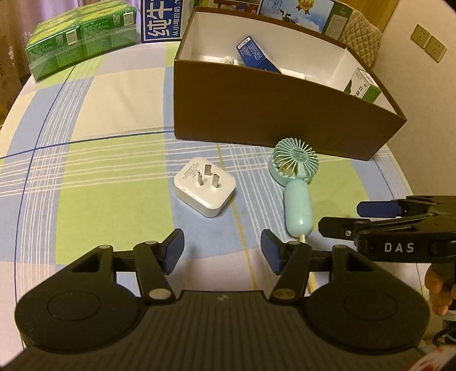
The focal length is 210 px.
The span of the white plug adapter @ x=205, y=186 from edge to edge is 2.4in.
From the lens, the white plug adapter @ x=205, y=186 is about 8.7in away.
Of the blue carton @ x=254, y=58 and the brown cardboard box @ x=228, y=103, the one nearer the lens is the brown cardboard box.
